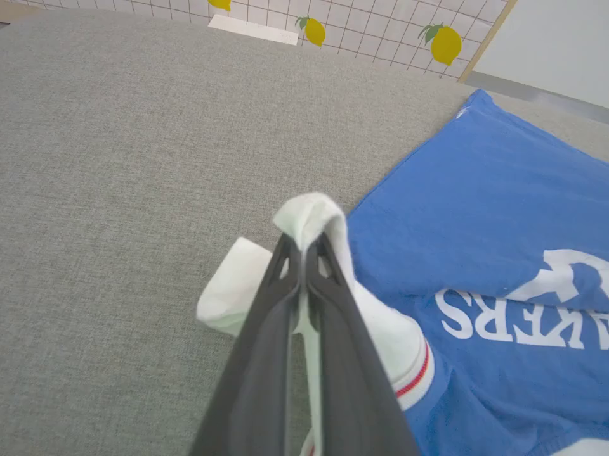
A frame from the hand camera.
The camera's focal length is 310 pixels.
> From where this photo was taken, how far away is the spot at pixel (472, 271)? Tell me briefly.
Maybe 195 mm.
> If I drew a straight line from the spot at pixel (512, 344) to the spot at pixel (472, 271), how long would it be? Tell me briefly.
Looks like 46 mm.
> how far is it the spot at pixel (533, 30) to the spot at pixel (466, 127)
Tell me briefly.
Looks like 927 mm.
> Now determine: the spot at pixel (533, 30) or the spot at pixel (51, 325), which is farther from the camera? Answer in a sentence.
The spot at pixel (533, 30) is further away.
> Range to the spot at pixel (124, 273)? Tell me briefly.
Depth: 163 mm.
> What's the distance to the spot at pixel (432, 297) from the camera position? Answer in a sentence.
Its depth is about 189 mm.
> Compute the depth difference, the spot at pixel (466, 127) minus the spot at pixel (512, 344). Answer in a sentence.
The spot at pixel (466, 127) sits 104 mm further back.
